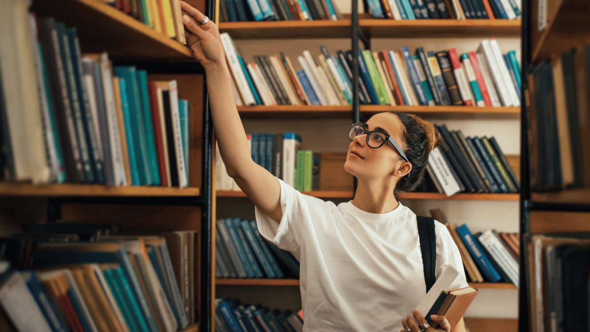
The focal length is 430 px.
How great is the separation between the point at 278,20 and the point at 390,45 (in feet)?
2.18

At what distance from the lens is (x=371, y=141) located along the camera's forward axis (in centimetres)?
147

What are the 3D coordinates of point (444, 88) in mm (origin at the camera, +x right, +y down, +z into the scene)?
(749, -386, 2150)

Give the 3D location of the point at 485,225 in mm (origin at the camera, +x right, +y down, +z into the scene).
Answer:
(1060, 332, 2391)

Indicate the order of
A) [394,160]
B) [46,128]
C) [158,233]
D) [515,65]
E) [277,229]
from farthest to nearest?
[515,65], [394,160], [277,229], [158,233], [46,128]

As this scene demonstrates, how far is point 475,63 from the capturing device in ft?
7.02

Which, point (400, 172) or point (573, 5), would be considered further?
point (400, 172)

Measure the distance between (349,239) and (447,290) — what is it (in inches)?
13.5

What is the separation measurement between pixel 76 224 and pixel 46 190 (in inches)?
15.3

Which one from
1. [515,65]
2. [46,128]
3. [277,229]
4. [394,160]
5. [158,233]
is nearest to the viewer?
[46,128]

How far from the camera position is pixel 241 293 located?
245 cm

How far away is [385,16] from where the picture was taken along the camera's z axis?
222cm

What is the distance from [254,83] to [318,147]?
0.55m

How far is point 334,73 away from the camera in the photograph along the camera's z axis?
218 centimetres

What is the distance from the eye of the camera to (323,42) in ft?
8.14

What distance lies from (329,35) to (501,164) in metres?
1.13

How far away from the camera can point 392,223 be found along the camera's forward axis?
1.40m

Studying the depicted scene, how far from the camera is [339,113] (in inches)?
88.4

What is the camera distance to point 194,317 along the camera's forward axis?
3.59 ft

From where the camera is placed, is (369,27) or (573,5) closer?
(573,5)

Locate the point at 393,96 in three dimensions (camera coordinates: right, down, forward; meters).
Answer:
(0.50, -0.35, 2.18)

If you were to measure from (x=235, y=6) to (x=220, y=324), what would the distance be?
5.35 feet

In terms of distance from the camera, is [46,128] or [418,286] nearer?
[46,128]
